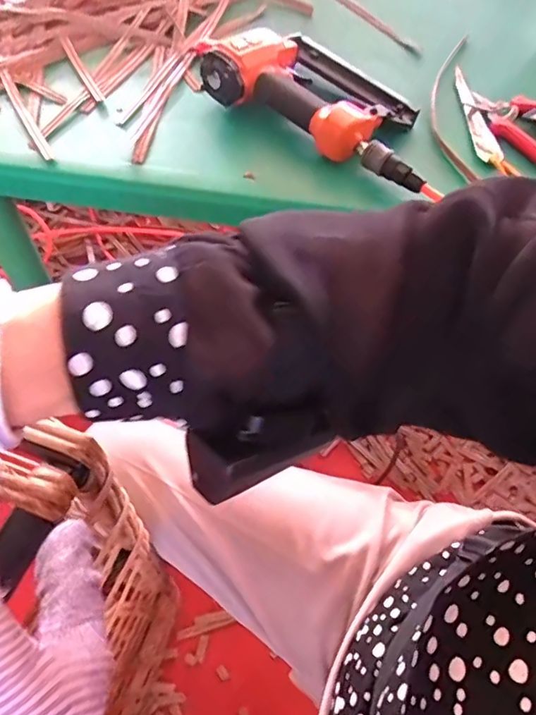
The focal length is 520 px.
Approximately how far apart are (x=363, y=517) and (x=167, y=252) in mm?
316

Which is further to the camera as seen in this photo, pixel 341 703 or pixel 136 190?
pixel 136 190

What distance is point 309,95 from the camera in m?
0.57

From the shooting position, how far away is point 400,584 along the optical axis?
37.7cm

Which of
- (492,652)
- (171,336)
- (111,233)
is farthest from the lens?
(111,233)

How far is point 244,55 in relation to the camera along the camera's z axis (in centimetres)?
56.9

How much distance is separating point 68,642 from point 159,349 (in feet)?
0.34

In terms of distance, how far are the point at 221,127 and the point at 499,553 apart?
54.2cm

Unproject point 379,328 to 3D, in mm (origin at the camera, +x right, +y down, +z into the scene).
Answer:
(45, -12, 207)

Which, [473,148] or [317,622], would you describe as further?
[473,148]

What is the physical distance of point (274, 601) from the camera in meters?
0.40

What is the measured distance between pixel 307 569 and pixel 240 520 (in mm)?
65

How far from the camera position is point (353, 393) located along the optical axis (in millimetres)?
230

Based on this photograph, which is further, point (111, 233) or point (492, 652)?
point (111, 233)

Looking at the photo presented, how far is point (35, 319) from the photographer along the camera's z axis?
16.1cm

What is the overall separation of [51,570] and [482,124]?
638mm

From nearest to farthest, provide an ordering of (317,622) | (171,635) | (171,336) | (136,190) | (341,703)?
1. (171,336)
2. (341,703)
3. (317,622)
4. (136,190)
5. (171,635)

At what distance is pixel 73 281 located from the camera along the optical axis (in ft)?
0.57

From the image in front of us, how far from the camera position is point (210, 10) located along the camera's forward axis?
0.70 metres

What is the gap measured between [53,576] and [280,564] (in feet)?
0.80

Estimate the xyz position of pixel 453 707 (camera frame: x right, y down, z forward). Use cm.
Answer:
(7.0, 13.2, 19.4)

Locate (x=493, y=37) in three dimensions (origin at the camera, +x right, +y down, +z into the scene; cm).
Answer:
(32.8, -46.6, 74.9)

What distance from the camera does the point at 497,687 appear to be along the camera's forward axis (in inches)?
7.27
